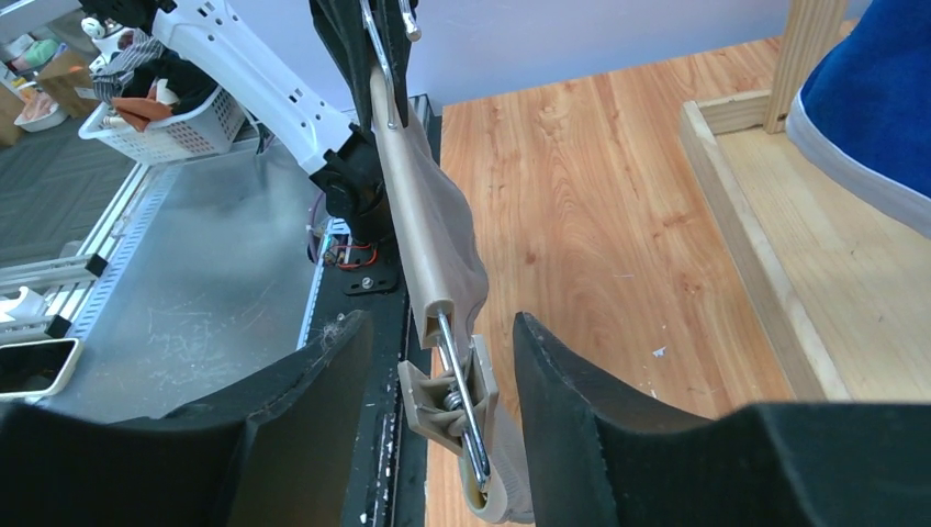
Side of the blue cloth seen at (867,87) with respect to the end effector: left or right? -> right
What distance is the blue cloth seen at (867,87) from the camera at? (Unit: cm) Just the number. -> 14.6
